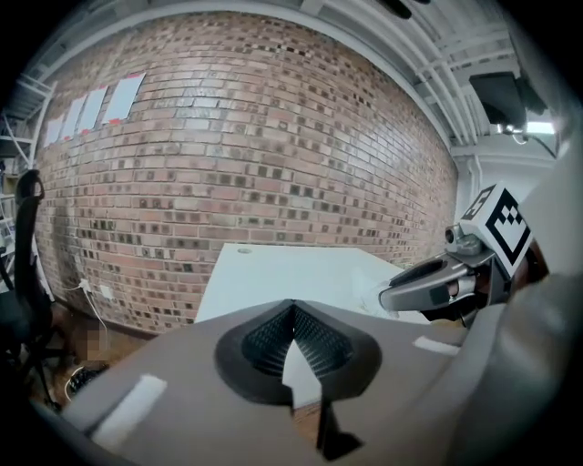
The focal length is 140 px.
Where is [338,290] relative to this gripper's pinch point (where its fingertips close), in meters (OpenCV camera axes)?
(0.127, 0.113, 0.246)

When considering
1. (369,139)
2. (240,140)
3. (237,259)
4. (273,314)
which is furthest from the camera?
(369,139)

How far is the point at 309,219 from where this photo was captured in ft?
2.347

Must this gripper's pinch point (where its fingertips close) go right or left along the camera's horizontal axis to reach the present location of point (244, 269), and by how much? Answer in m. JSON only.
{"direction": "left", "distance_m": 0.147}

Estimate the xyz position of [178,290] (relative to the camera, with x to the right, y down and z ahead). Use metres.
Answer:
(-0.583, 0.311, 0.571)

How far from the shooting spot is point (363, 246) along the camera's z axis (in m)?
0.893

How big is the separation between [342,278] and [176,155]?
2.731ft

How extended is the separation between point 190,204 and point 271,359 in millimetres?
654

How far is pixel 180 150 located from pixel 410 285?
806mm

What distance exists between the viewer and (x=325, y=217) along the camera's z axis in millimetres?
743

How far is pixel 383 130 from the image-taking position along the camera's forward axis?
2.468 feet

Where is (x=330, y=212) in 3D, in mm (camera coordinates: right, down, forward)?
(223, -108, 746)

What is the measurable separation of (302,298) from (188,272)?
599mm

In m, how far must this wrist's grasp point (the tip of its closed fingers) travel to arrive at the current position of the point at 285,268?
0.348

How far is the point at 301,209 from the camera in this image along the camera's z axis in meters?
0.688

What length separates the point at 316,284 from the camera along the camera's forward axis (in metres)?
0.380

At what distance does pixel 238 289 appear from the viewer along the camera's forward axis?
29.8 centimetres

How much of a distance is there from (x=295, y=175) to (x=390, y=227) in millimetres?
869

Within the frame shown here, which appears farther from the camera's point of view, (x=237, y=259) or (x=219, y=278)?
(x=237, y=259)

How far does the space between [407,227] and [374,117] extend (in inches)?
38.38

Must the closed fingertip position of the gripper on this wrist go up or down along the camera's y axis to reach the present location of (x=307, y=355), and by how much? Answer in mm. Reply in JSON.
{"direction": "down", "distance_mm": 33}

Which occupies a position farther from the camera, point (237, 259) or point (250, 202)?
point (250, 202)

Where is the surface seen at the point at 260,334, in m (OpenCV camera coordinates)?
(-0.016, 0.056, 0.063)

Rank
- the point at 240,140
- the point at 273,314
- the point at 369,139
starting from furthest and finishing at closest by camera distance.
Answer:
the point at 369,139 → the point at 240,140 → the point at 273,314

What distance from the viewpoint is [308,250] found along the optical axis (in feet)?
2.218

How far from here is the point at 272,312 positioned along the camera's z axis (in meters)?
0.084

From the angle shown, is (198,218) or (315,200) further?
(315,200)
